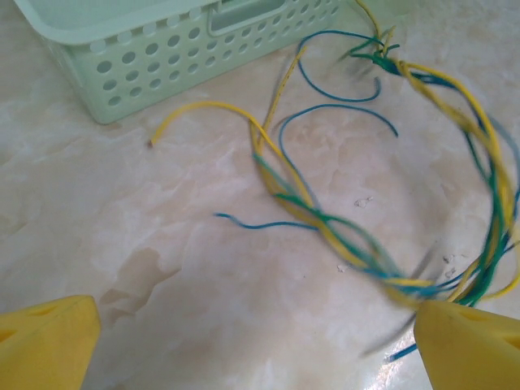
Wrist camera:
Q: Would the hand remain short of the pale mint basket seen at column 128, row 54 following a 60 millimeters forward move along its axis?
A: yep
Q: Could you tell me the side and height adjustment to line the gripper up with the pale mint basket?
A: Pointing the fingers straight at the pale mint basket calls for a shift of 71 millimeters left and 66 millimeters up.
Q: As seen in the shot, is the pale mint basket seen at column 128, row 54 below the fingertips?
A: Nope.
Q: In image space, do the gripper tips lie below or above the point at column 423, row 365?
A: In the image, the gripper tips are above the point at column 423, row 365.
